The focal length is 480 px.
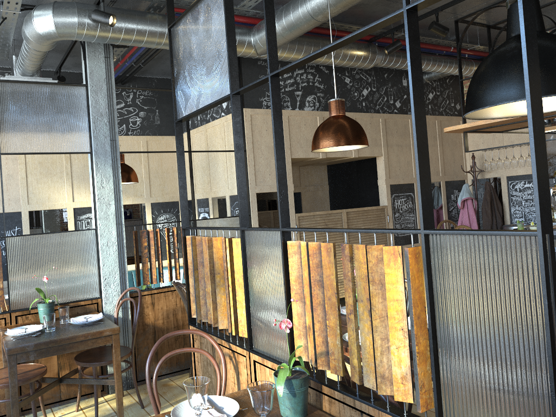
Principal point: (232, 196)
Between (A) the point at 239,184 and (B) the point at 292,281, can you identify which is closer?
(B) the point at 292,281

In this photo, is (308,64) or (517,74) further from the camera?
(308,64)

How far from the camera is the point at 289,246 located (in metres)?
2.01

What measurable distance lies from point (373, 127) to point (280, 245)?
4158 mm

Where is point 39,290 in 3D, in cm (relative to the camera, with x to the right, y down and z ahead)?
(-151, 74, 375)

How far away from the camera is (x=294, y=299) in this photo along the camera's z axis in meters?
2.00

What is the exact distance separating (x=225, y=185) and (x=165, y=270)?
142cm

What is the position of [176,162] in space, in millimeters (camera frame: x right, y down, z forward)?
(-760, -459, 6443)

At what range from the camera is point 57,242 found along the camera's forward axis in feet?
13.2

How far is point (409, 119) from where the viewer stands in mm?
6119

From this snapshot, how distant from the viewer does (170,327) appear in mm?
4433

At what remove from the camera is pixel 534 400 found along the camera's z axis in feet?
3.83

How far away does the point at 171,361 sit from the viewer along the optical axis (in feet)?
14.5

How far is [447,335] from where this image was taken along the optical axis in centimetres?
137

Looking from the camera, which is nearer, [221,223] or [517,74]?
[517,74]

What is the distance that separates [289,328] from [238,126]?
99 centimetres

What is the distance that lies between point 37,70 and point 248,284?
3382mm

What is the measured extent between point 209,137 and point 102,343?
2.92 m

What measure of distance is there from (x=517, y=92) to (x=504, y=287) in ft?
3.26

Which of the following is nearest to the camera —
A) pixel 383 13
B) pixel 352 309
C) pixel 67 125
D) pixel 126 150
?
pixel 352 309

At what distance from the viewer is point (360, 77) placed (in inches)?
227

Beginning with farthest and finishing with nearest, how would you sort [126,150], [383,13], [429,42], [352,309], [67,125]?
[126,150] > [429,42] > [383,13] > [67,125] > [352,309]

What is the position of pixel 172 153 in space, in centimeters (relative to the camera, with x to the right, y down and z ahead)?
(-81, -57, 642)
